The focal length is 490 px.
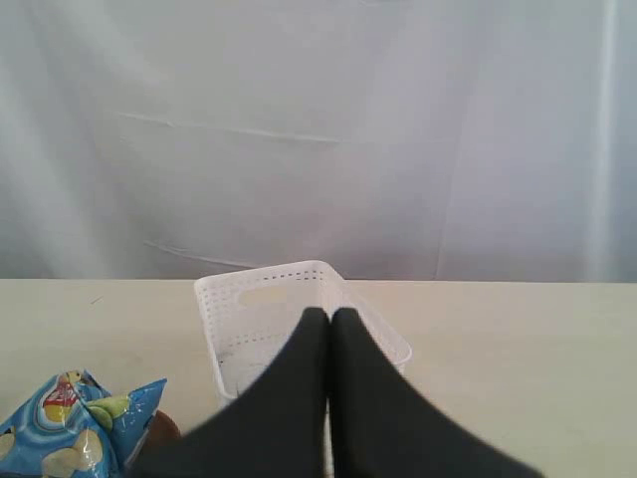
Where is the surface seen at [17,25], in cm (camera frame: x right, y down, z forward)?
(-38.4, -24.8, 63.2)

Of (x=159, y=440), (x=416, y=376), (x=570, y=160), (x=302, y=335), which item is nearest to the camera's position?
(x=302, y=335)

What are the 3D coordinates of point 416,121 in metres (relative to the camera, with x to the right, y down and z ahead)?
(0.132, -0.130, 0.657)

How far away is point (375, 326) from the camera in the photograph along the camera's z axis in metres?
0.43

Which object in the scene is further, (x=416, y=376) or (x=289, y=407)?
(x=416, y=376)

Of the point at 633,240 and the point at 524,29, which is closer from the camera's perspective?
the point at 524,29

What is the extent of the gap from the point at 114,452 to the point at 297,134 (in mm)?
446

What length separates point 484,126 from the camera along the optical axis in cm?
65.4

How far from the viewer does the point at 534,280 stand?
76.0cm

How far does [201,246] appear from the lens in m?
0.78

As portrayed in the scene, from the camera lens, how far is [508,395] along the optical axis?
46.7 centimetres

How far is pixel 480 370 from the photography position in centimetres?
50.3

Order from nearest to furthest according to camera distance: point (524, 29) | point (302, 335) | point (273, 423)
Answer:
point (273, 423), point (302, 335), point (524, 29)

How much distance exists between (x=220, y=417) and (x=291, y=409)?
1.0 centimetres

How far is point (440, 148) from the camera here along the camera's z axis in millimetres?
673

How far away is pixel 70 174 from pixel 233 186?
0.24 meters

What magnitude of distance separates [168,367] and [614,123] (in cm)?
62.2

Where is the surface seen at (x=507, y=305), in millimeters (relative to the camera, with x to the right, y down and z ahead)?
(243, 110, 634)

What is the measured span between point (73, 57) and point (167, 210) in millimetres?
241

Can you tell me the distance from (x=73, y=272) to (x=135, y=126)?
0.956 ft

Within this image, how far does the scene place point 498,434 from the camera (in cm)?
41.9

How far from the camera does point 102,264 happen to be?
805 mm

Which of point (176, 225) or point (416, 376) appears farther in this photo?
point (176, 225)
